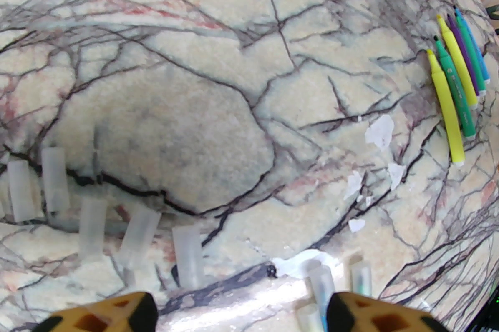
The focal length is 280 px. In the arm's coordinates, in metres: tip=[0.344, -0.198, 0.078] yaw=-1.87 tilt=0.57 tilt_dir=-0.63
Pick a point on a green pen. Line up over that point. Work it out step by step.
Green pen: at (457, 90)
Where the gripper would land: (203, 254)
Offset right in the image ≈ 0.263 m
Offset up in the image ≈ 0.141 m
Image right, in the arm's axes = (cos(yaw), sin(yaw)) = (cos(-1.87), sin(-1.87)) = (-0.295, -0.956)
Image up, in the arm's axes = (-sin(yaw), cos(yaw)) = (0.956, -0.295)
Move = offset right × image right + offset up × image up = 0.263 × (-0.295, -0.956) + 0.141 × (0.956, -0.295) = (0.057, -0.293) m
Target = tip + move = (0.344, -0.198) + (0.057, -0.293) = (0.401, -0.491) m
Length of the move = √(0.057² + (-0.293)²) = 0.298 m
Lined up to begin with (within 0.02 m)? 0.298 ≥ 0.02, so no
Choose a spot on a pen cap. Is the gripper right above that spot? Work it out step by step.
Pen cap: at (308, 315)
Where the gripper would land: (203, 254)
Offset right in the image ≈ 0.070 m
Offset up in the image ≈ -0.051 m
Image right, in the arm's axes = (cos(yaw), sin(yaw)) = (cos(-1.87), sin(-1.87)) = (-0.295, -0.956)
Image up, in the arm's axes = (-sin(yaw), cos(yaw)) = (0.956, -0.295)
Move = offset right × image right + offset up × image up = 0.070 × (-0.295, -0.956) + (-0.051) × (0.956, -0.295) = (-0.069, -0.052) m
Target = tip + move = (0.344, -0.198) + (-0.069, -0.052) = (0.275, -0.250) m
Length of the move = √((-0.069)² + (-0.052)²) = 0.086 m
Lined up (within 0.02 m)? 0.086 ≥ 0.02, so no
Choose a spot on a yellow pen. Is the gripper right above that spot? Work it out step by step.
Yellow pen: at (438, 76)
Where the gripper would land: (203, 254)
Offset right in the image ≈ 0.222 m
Offset up in the image ≈ 0.145 m
Image right, in the arm's axes = (cos(yaw), sin(yaw)) = (cos(-1.87), sin(-1.87)) = (-0.295, -0.956)
Image up, in the arm's axes = (-sin(yaw), cos(yaw)) = (0.956, -0.295)
Move = offset right × image right + offset up × image up = 0.222 × (-0.295, -0.956) + 0.145 × (0.956, -0.295) = (0.073, -0.255) m
Target = tip + move = (0.344, -0.198) + (0.073, -0.255) = (0.417, -0.453) m
Length of the move = √(0.073² + (-0.255)²) = 0.265 m
Lined up (within 0.02 m)? 0.265 ≥ 0.02, so no
